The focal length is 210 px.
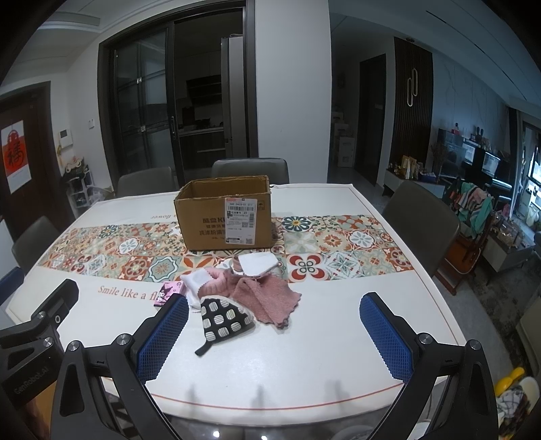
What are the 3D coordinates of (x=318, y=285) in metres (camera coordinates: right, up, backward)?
(0.095, -0.113, -0.431)

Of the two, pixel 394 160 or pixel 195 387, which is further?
pixel 394 160

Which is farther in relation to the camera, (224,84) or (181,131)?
(181,131)

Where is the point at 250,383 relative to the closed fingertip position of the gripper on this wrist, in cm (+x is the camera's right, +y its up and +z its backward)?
(-3.7, -19.6, -13.0)

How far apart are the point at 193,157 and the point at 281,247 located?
3532 millimetres

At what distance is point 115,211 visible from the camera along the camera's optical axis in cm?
77.2

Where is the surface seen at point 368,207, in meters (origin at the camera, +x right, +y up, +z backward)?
(0.360, 0.097, -0.730)

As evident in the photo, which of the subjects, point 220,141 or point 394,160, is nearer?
point 394,160

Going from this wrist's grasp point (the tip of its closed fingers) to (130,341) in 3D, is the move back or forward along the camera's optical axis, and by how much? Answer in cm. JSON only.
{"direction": "back", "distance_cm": 6.8}

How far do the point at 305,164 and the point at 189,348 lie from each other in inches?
64.09

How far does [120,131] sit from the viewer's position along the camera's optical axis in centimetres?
146.7

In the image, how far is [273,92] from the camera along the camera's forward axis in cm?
133.4

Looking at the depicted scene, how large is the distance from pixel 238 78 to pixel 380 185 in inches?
92.37

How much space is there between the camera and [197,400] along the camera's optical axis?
0.745ft

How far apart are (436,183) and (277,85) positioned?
2.322m

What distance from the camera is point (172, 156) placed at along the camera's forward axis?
170.6cm

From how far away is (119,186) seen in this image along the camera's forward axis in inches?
35.48

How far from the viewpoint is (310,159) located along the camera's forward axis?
164.9 centimetres

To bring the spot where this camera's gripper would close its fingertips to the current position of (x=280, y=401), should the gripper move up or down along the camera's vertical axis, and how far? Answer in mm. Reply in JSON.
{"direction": "down", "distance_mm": 212}

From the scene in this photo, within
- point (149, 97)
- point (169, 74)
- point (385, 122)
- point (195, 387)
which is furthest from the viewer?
point (385, 122)

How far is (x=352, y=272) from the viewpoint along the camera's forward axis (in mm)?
458

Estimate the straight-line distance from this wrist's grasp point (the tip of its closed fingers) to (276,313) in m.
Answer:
0.239

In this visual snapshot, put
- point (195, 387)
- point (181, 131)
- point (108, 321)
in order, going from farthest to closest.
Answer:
point (181, 131)
point (108, 321)
point (195, 387)

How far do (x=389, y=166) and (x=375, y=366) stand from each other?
108.47 inches

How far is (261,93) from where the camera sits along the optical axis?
133.8 centimetres

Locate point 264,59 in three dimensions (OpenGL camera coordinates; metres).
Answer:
(-0.068, 1.312, -1.170)

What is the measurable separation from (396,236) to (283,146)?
4.202ft
